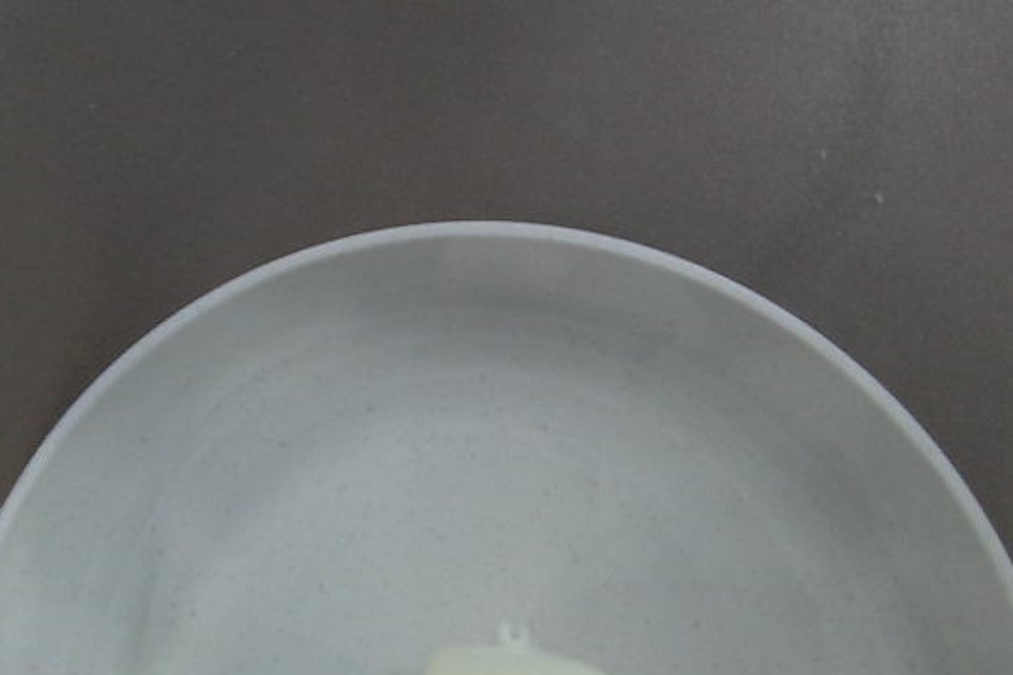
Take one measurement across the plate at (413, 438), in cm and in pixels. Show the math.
Real span ≈ 17.7 cm
Edge pixels: (0, 515), (982, 515)
Span in the image = 982 - 0 = 982 px
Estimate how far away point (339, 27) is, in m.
0.201
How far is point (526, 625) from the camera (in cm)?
17.7
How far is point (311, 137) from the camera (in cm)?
19.9
